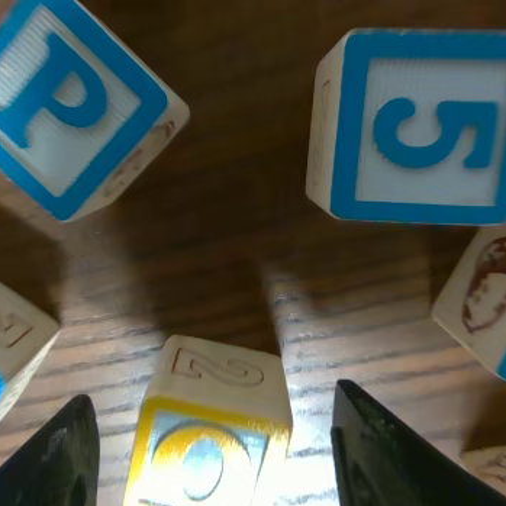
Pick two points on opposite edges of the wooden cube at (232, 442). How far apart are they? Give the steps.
True span ≈ 2.9 cm
Edges: (137, 423), (285, 453)
Apparent span = √((285 - 137)² + (453 - 423)²) = 151 px
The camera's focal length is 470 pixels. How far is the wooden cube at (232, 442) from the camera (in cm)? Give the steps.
Distance = focal length × true span / apparent span = 470 × 2.9 / 151 = 9.0 cm
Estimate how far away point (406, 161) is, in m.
0.076
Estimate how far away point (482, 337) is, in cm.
8.9
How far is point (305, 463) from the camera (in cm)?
12.4
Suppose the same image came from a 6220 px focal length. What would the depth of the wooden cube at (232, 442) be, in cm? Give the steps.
Distance = focal length × true span / apparent span = 6220 × 2.9 / 151 = 119.5 cm
